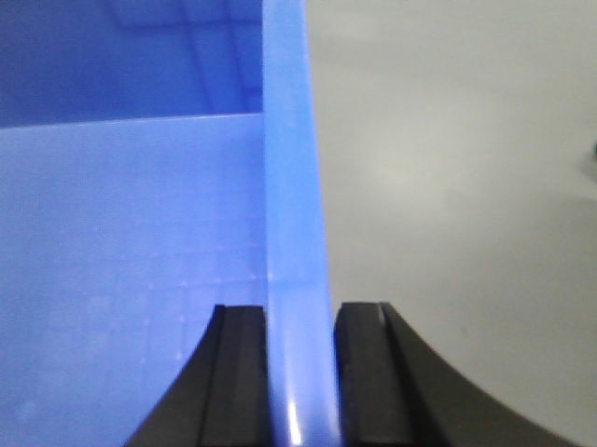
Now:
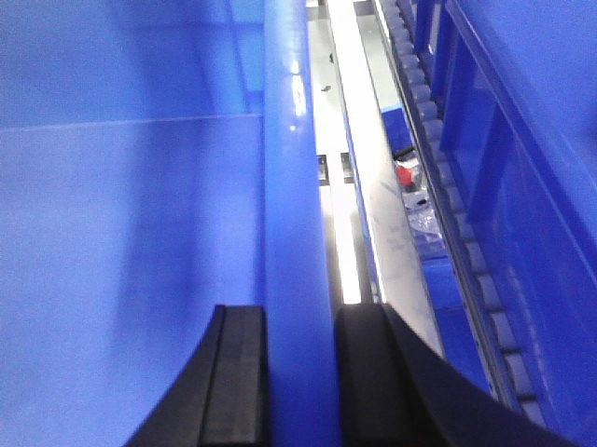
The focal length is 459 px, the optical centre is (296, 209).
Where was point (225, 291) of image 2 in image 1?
[251, 206]
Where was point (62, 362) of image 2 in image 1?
[107, 264]
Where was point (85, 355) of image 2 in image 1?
[127, 258]
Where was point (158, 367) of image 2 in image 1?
[193, 267]
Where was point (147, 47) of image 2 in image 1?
out of view
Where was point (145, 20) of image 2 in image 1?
out of view
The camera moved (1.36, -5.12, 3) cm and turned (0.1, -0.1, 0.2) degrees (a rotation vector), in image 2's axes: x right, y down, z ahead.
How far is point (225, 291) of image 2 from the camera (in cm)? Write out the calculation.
Same point in image 1: (251, 206)
Lens distortion: small
With the camera's turn undone = (251, 206) rotated by (-0.1, 0.1, -0.2) degrees = (252, 207)
Parallax in y = 207 − 291 = -84 px
Pixels from centre = 207 − 209 = -2 px
Depth = (focal length × move down − pixels from centre × move ahead) ÷ parallax = (459 × (-5.12) − (-2) × 3) ÷ (-84) = (-2350.08 − (-6)) ÷ (-84) = -2344.08 ÷ (-84) = 27.9 cm
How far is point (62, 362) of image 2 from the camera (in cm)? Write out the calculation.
Same point in image 1: (107, 264)
Lens distortion: small
With the camera's turn undone = (107, 264) rotated by (-0.1, 0.1, -0.2) degrees = (108, 265)
Parallax in y = 265 − 362 = -97 px
Pixels from centre = 265 − 209 = 56 px
Depth = (focal length × move down − pixels from centre × move ahead) ÷ parallax = (459 × (-5.12) − 56 × 3) ÷ (-97) = (-2350.08 − 168) ÷ (-97) = -2518.08 ÷ (-97) = 26.0 cm
